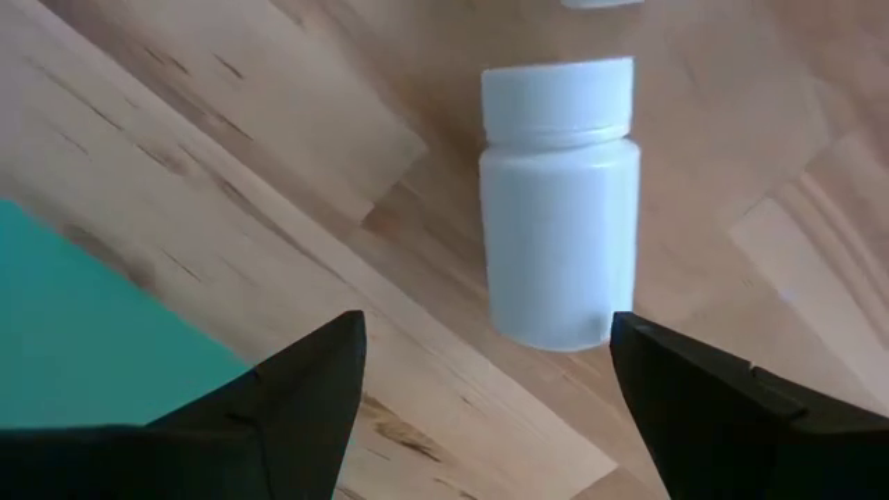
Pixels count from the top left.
How long is the white cap at [547, 99] in actual size? Measure in cm. A rough figure will do. Just the number.
3
How wide is the bottle at [560, 159] from the gripper's point of view? Measure in cm. A rough figure will do. Just the number.
4
The length of the bottle at [560, 159] is what? Measure in cm. A rough figure will do. Just the number.
7
The white cap at [547, 99] less wide than 3 centimeters? Answer yes or no.
Yes.
What depth does the camera see the bottle at [560, 159] at? Measure in cm. A rough figure will do. Just the number.
10
